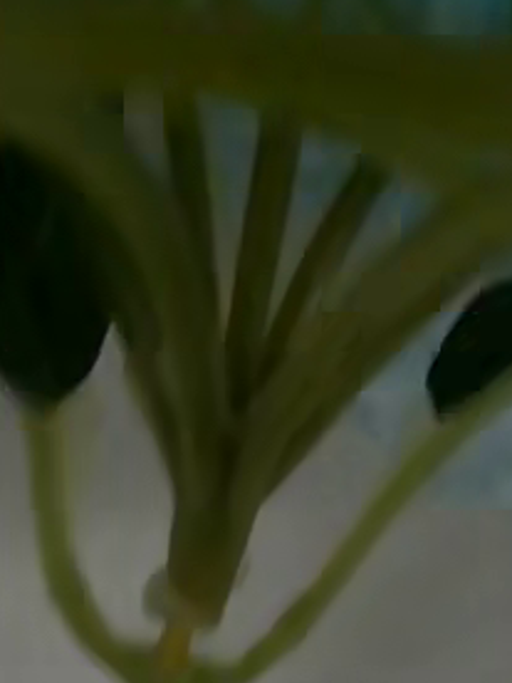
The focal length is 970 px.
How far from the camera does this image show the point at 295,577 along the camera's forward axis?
10.5 cm

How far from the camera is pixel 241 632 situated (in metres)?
0.106

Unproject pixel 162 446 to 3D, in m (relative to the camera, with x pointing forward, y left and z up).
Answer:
(0.097, 0.009, -0.011)

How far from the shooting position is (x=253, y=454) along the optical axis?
0.095 meters

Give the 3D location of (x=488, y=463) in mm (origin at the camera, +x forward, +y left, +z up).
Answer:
(103, -24, -13)

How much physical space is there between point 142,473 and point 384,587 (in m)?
0.030

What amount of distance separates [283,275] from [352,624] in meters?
0.041

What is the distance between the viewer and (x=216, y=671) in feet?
0.348

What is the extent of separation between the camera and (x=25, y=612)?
0.102 meters

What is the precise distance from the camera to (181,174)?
3.51 inches

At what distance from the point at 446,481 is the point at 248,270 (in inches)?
1.25

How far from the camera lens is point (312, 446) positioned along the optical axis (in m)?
0.098

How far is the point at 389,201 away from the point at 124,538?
0.043 metres

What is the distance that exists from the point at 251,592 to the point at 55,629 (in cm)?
2.2

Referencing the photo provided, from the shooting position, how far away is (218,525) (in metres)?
0.097

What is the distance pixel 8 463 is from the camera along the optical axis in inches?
3.90

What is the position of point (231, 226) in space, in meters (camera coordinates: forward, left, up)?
(0.091, 0.002, 0.010)

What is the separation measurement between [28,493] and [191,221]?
33 millimetres
